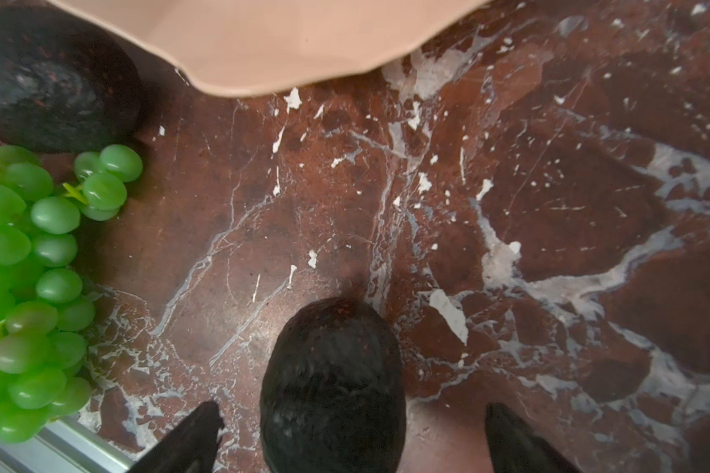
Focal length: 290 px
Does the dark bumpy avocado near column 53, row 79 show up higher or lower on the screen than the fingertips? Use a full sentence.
The dark bumpy avocado near column 53, row 79 is higher in the camera image.

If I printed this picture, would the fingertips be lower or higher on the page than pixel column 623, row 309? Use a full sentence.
The fingertips are lower in the picture.

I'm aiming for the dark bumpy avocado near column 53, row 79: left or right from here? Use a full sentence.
The dark bumpy avocado near column 53, row 79 lies to the gripper's left.

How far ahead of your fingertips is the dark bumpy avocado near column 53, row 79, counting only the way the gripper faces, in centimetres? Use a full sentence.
The forward distance from the fingertips along the tool axis to the dark bumpy avocado near column 53, row 79 is 8.3 cm.

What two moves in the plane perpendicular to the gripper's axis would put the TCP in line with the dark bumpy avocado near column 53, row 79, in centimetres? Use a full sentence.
To line the gripper up with the dark bumpy avocado near column 53, row 79 in its own frame, it should move 12.7 cm left and 9.3 cm up.

